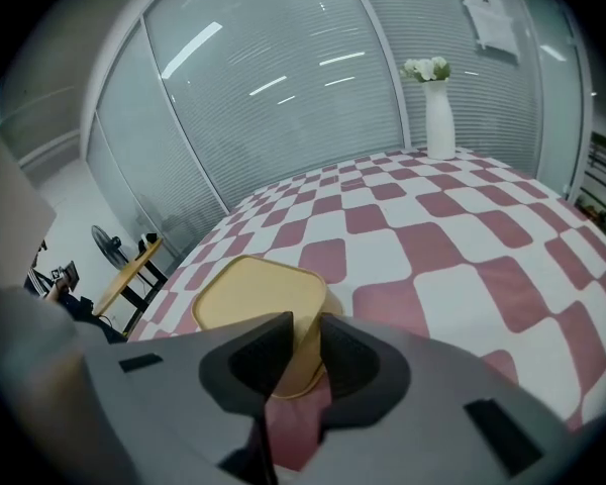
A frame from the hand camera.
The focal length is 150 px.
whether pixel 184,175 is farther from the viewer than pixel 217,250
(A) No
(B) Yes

(B) Yes

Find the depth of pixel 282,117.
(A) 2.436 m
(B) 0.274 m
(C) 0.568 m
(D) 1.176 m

(C) 0.568 m

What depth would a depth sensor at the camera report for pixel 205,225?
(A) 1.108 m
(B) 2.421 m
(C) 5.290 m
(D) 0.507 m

(A) 1.108 m

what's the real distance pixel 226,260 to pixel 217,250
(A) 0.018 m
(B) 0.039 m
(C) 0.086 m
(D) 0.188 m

(C) 0.086 m

